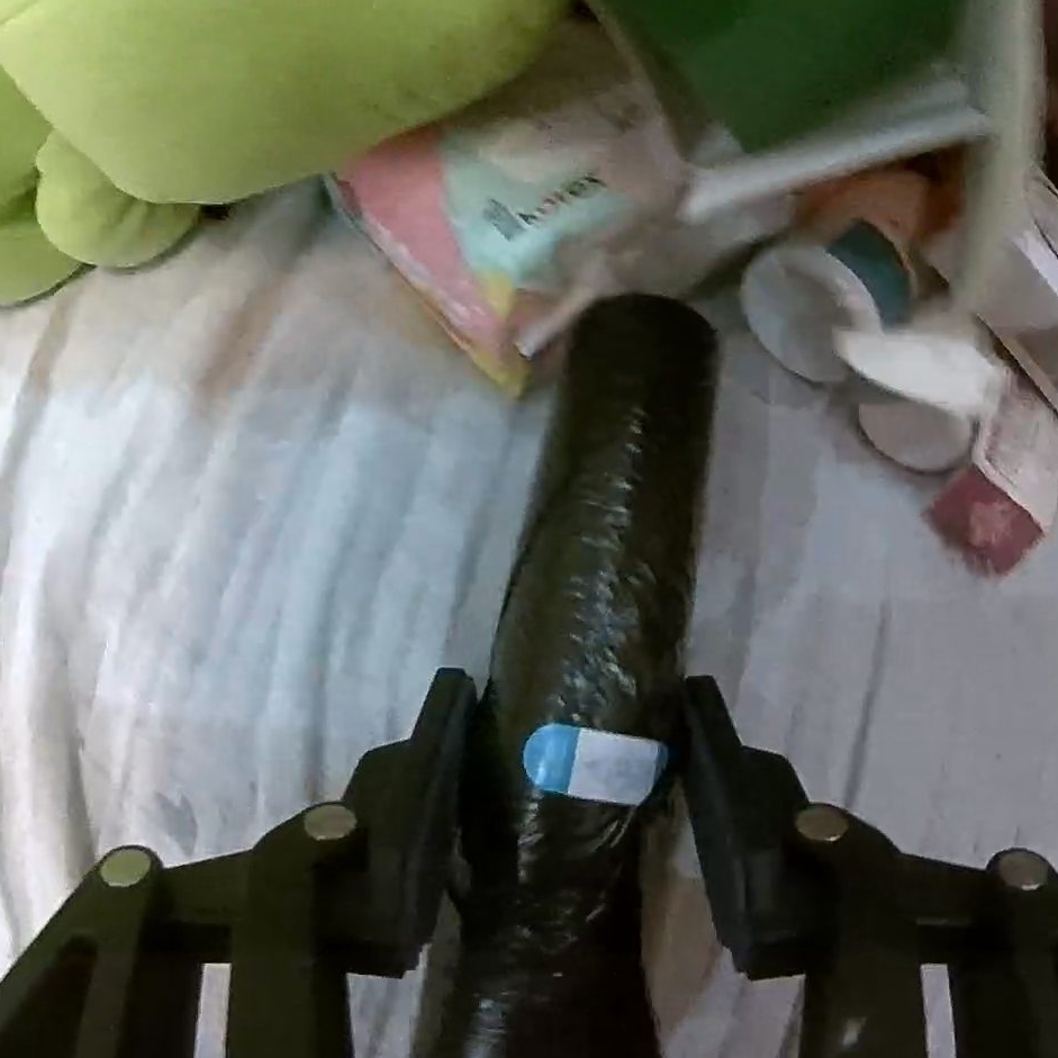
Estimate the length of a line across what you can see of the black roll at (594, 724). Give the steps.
Actual size ≈ 3.3 cm
Edge pixels: (481, 706), (677, 738)
Size in the image = √((677 - 481)² + (738 - 706)²) = 199 px
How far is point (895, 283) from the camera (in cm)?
15.7
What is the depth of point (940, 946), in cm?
6.5
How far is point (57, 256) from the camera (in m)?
0.167
